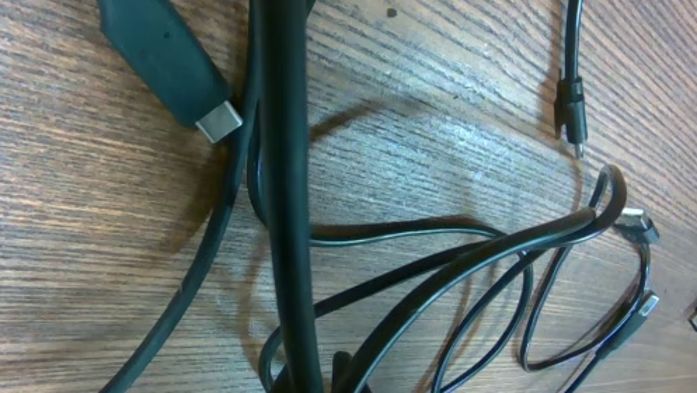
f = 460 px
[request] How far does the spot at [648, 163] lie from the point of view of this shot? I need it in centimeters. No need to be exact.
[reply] about 20 cm
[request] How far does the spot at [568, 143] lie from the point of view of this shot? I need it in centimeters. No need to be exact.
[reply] about 16 cm
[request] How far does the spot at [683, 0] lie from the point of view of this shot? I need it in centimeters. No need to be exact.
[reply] about 16 cm
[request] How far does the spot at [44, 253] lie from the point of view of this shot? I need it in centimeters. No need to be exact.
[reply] about 9 cm
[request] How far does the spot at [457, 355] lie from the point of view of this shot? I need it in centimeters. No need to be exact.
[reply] about 19 cm
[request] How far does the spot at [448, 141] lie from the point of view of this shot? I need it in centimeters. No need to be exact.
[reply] about 13 cm
